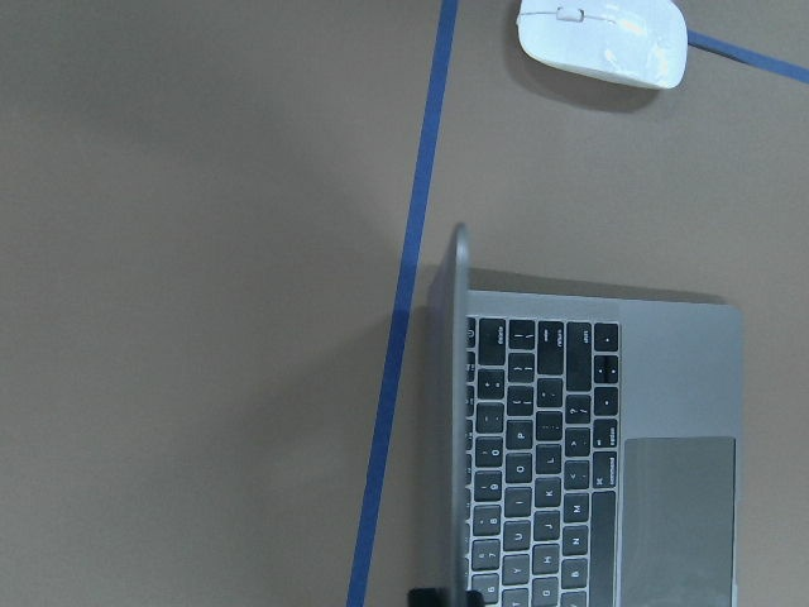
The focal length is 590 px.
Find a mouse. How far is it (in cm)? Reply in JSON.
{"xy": [630, 43], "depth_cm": 35.6}
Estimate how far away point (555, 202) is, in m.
0.369
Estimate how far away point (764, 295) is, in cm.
39.5
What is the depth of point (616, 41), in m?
0.355
